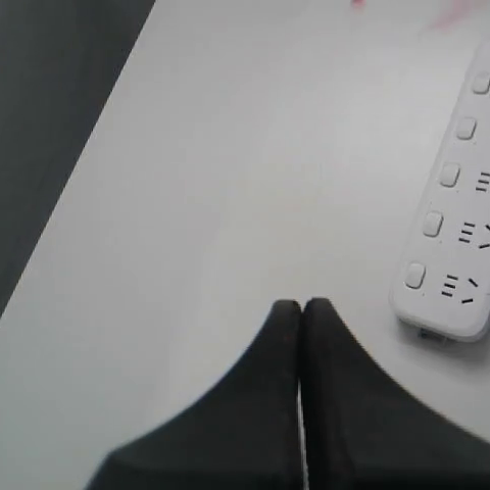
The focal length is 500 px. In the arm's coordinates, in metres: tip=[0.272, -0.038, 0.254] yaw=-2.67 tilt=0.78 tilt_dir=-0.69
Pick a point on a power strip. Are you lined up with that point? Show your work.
Power strip: at (449, 278)
Where the gripper would land if lowered vertically: (443, 388)
Error right in the picture ≈ 0.014 m
Error up in the picture ≈ 0.075 m
Picture right, in the arm's axes = (cos(yaw), sin(yaw)) = (cos(-2.67), sin(-2.67)) = (-0.891, -0.454)
Picture up, in the arm's axes = (-sin(yaw), cos(yaw)) = (0.454, -0.891)
Move = error right × picture right + error up × picture up = 0.014 × (-0.891, -0.454) + 0.075 × (0.454, -0.891) = (0.022, -0.073) m
Goal = tip + move = (0.272, -0.038) + (0.022, -0.073) = (0.294, -0.111) m
Distance to move = √(0.022² + (-0.073)²) = 0.076 m
Lined up (within 0.02 m)? 0.076 ≥ 0.02, so no
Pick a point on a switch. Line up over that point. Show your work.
Switch: at (434, 219)
Where the gripper would land if lowered vertically: (443, 388)
Error right in the picture ≈ 0.008 m
Error up in the picture ≈ 0.121 m
Picture right, in the arm's axes = (cos(yaw), sin(yaw)) = (cos(-2.67), sin(-2.67)) = (-0.891, -0.454)
Picture up, in the arm's axes = (-sin(yaw), cos(yaw)) = (0.454, -0.891)
Move = error right × picture right + error up × picture up = 0.008 × (-0.891, -0.454) + 0.121 × (0.454, -0.891) = (0.048, -0.111) m
Goal = tip + move = (0.272, -0.038) + (0.048, -0.111) = (0.320, -0.149) m
Distance to move = √(0.048² + (-0.111)²) = 0.121 m
Lined up to begin with (within 0.02 m)? 0.121 ≥ 0.02, so no
